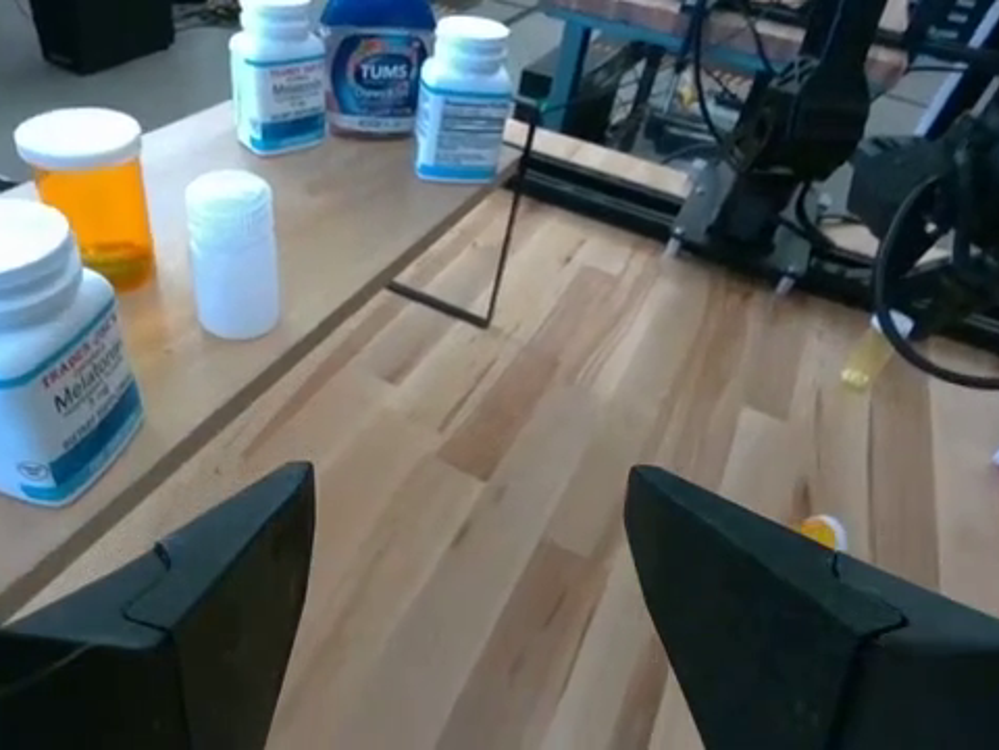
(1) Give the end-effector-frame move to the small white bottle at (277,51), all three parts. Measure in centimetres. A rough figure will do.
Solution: left 9 cm, up 10 cm, forward 32 cm
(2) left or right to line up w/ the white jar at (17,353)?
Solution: left
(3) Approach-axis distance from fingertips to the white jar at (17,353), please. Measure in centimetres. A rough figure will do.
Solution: 7 cm
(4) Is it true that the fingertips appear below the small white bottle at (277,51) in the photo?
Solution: yes
